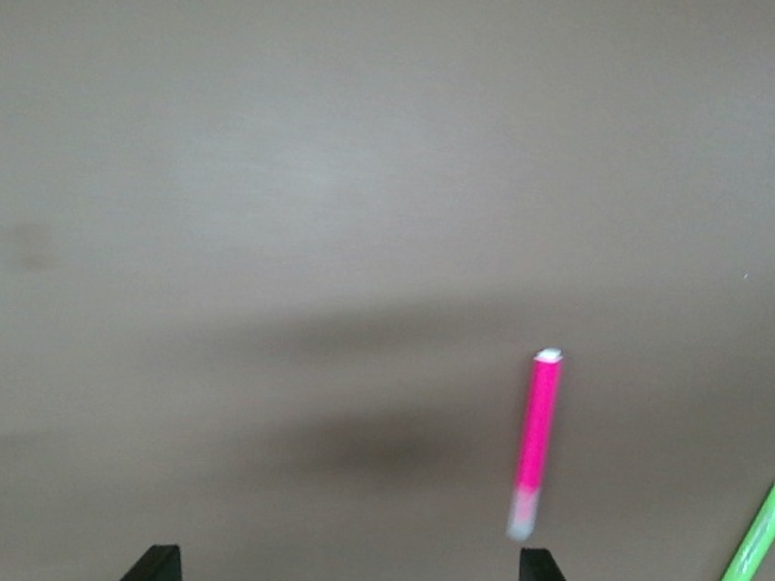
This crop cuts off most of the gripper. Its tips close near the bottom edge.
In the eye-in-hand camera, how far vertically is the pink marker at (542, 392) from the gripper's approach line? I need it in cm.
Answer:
1.1 centimeters up
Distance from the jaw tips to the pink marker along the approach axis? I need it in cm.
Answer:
21.9 centimeters
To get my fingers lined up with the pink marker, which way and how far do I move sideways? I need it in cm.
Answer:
11.3 centimeters right
